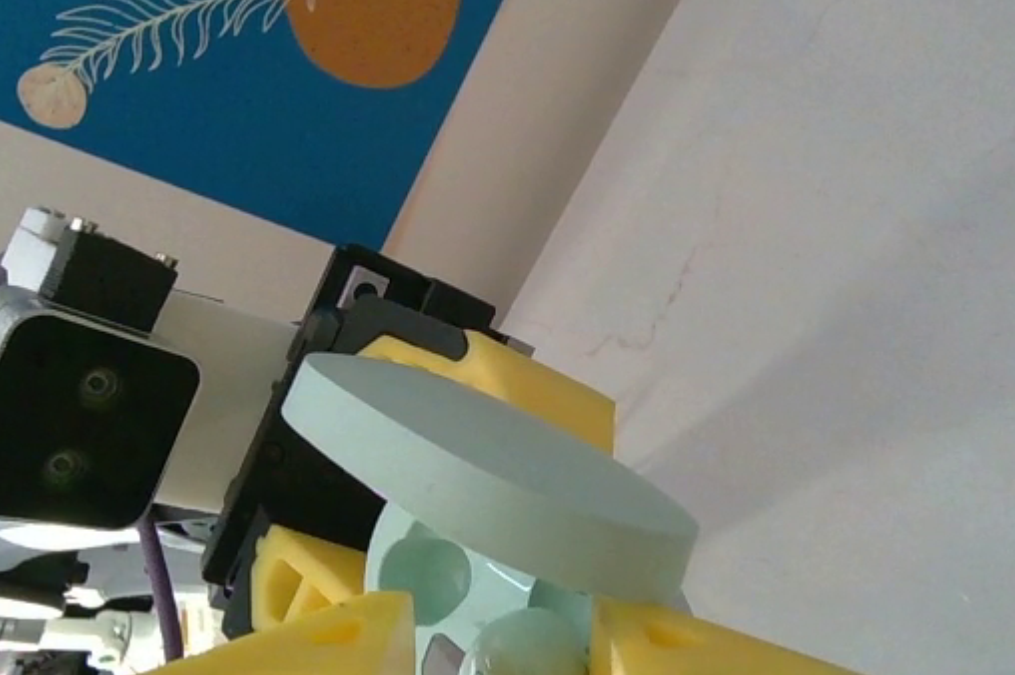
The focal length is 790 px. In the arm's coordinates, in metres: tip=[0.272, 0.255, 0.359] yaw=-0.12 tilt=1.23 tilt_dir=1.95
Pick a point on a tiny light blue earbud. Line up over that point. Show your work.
Tiny light blue earbud: pixel (524, 672)
Spot straight below the gripper: (530, 632)
Gap right in the picture ≈ -0.002 m
Gap up in the picture ≈ -0.004 m
Picture right, in the arm's axes = (cos(yaw), sin(yaw)) = (cos(-0.12), sin(-0.12)) = (0.993, -0.120)
Picture up, in the arm's axes = (-sin(yaw), cos(yaw)) = (0.120, 0.993)
Move = gap right · picture right + gap up · picture up = -0.002 · (0.993, -0.120) + (-0.004) · (0.120, 0.993) = (-0.002, -0.004) m
Target = tip + move = (0.272, 0.255) + (-0.002, -0.004) = (0.270, 0.251) m
Distance to move = √((-0.002)² + (-0.004)²) = 0.004 m
Already lined up (within 0.02 m)? 0.004 < 0.02, so yes
